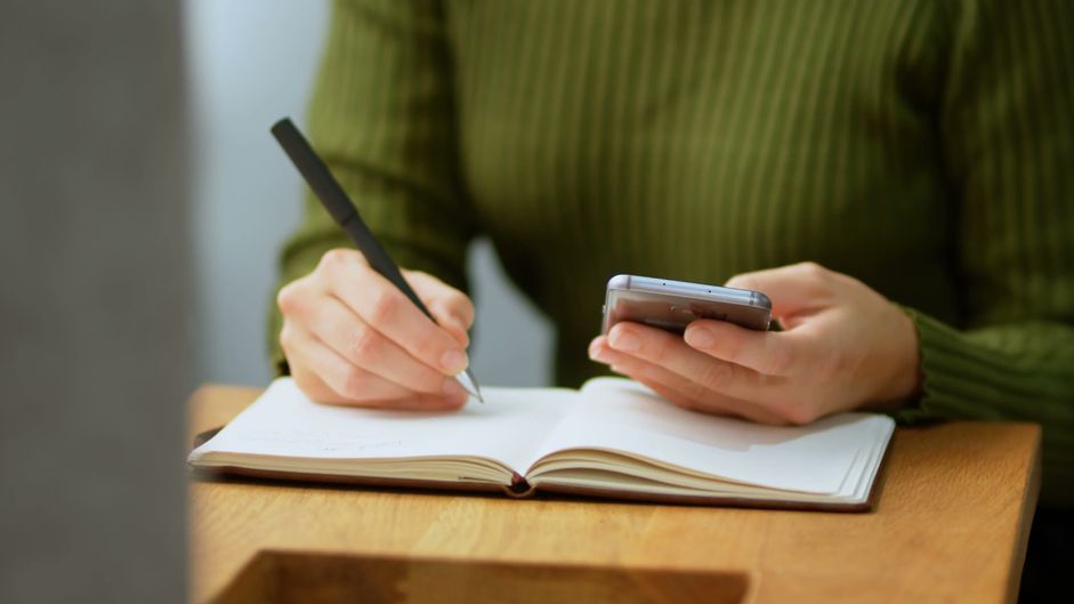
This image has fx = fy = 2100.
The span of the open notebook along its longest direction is 267 mm.
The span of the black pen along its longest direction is 150 mm.
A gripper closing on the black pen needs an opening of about 9 mm.
